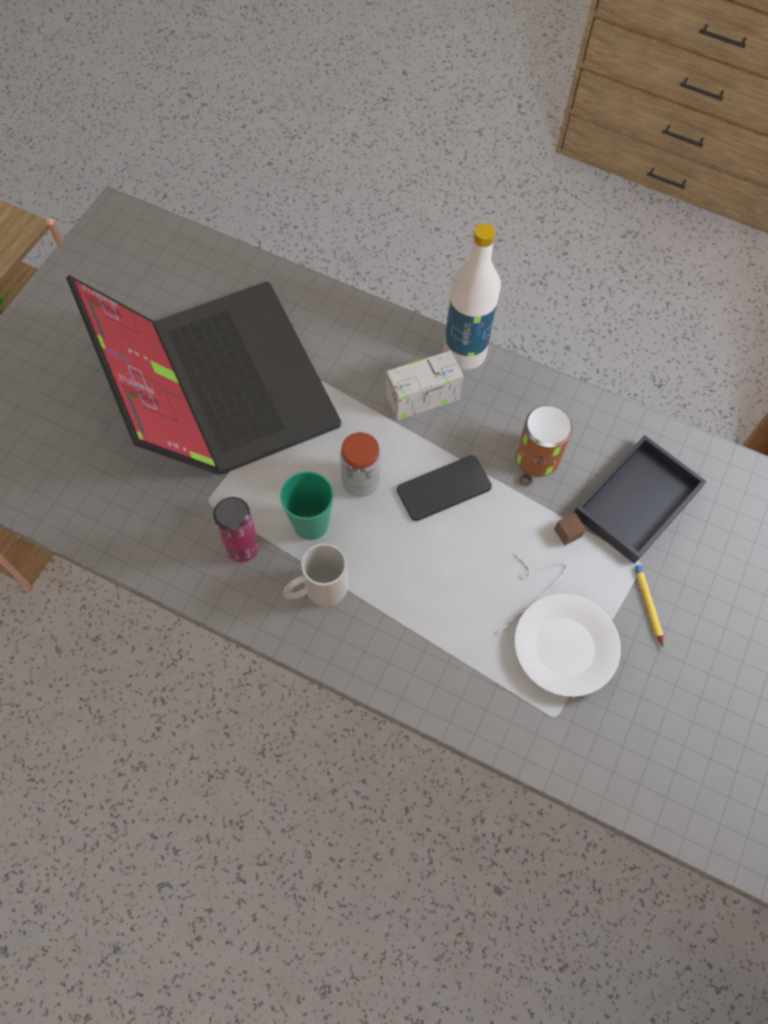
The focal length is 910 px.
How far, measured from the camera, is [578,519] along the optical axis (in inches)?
56.20

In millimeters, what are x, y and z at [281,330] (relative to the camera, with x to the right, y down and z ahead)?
(-179, -316, 1592)

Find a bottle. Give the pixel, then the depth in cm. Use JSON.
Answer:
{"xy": [473, 302], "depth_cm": 141.3}

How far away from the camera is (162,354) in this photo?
60.84 inches

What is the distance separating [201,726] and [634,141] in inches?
84.59

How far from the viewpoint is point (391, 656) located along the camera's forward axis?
1366mm

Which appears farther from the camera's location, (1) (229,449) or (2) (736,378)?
(2) (736,378)

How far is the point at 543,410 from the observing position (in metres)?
1.421

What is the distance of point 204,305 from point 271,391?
21.7 cm

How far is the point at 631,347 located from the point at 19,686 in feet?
6.295

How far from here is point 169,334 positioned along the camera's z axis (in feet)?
5.196

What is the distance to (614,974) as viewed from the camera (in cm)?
200.3

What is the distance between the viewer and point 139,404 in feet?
4.491

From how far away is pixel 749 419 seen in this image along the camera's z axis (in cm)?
260.0

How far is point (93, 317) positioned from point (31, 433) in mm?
243

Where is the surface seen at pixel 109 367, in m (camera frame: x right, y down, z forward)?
(-0.407, -0.214, 1.357)

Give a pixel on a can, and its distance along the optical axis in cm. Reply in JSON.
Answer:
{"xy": [543, 440], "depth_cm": 139.8}

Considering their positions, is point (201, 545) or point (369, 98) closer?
point (201, 545)

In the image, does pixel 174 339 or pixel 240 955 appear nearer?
pixel 174 339
